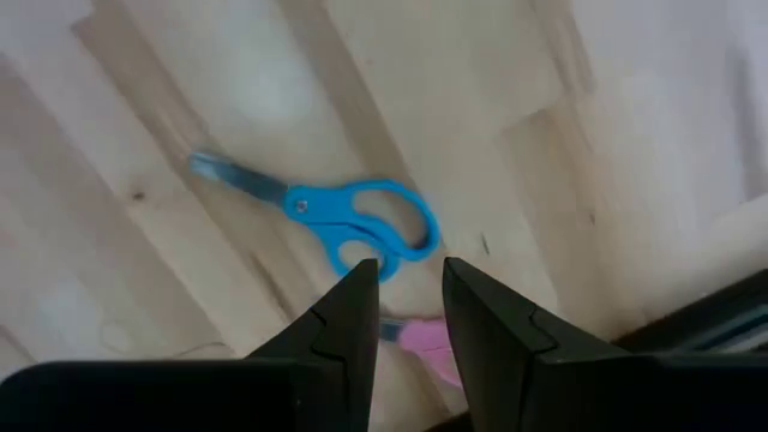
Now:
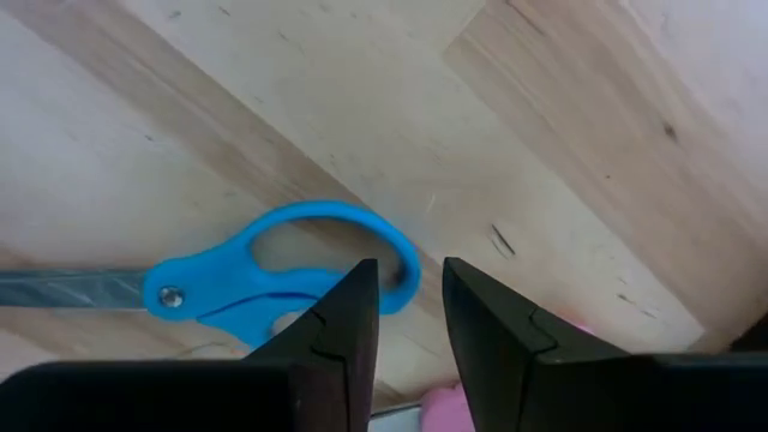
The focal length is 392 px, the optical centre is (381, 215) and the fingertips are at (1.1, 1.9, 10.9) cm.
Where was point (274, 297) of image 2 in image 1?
[352, 227]
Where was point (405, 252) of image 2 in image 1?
[433, 228]
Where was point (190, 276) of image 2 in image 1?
[314, 199]
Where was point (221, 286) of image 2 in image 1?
[329, 209]
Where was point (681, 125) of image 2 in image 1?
[599, 217]
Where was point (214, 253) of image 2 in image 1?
[332, 192]
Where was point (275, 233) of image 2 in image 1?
[368, 192]
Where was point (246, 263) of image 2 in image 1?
[346, 203]
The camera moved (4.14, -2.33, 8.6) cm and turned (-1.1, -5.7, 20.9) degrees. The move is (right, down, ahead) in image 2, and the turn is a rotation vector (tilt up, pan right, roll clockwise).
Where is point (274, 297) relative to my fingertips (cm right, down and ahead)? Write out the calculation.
In image 1: (352, 227)
Lens distortion: small
Without the rotation = (352, 227) rotated by (1.1, 5.7, -20.9) degrees = (395, 222)
Parallax in x = 395 - 274 = 121 px
Pixels from centre = 395 - 381 = 14 px
Depth = (focal length * move right - pixels from centre * move ahead) / parallax = (392 * 4.14 - 14 * 8.6) / 121 = (1622.88 - 120.4) / 121 = 1502.48 / 121 = 12.4 cm
Right of the camera = (x - centre x) * depth / focal length = (274 - 381) * 12.4 / 392 = -3.4 cm
Down from the camera = (y - centre y) * depth / focal length = (297 - 215) * 12.4 / 392 = 2.6 cm
Offset = (right, down, depth) - fingertips = (-3.4, 2.6, 12.4) - (1.1, 1.9, 10.9) = (-4.5, 0.7, 1.5) cm
Would the fingertips close on that exact spot? maybe
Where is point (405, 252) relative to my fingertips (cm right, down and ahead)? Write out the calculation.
In image 1: (433, 228)
Lens distortion: small
Without the rotation = (433, 228) rotated by (1.1, 5.7, -20.9) degrees = (472, 194)
Parallax in x = 472 - 405 = 67 px
Pixels from centre = 472 - 381 = 91 px
Depth = (focal length * move right - pixels from centre * move ahead) / parallax = (392 * 4.14 - 91 * 8.6) / 67 = (1622.88 - 782.6) / 67 = 840.28 / 67 = 12.5 cm
Right of the camera = (x - centre x) * depth / focal length = (405 - 381) * 12.5 / 392 = 0.8 cm
Down from the camera = (y - centre y) * depth / focal length = (252 - 215) * 12.5 / 392 = 1.2 cm
Offset = (right, down, depth) - fingertips = (0.8, 1.2, 12.5) - (1.1, 1.9, 10.9) = (-0.3, -0.7, 1.6) cm
Would the fingertips close on that exact spot? no
